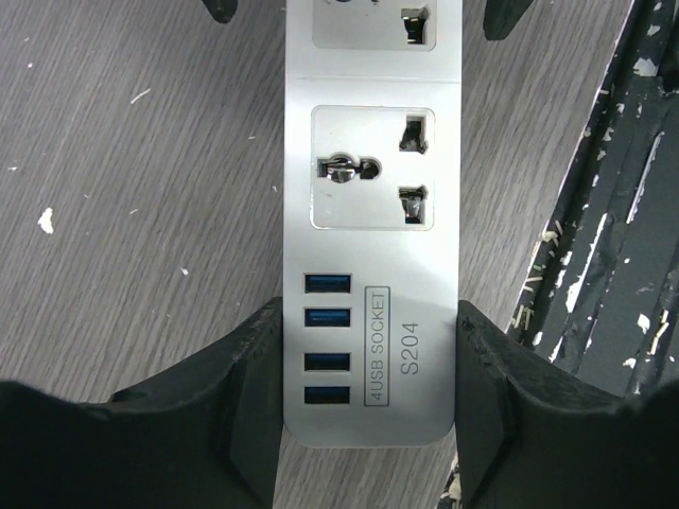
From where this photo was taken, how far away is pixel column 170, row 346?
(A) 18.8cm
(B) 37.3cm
A
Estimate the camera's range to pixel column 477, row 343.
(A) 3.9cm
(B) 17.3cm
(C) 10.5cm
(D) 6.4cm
C
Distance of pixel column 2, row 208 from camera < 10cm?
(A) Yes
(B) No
B
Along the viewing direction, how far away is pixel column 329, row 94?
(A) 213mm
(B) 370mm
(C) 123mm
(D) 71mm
C
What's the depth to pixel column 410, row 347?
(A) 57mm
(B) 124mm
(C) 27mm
B
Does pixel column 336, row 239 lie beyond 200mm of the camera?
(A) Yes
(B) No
B
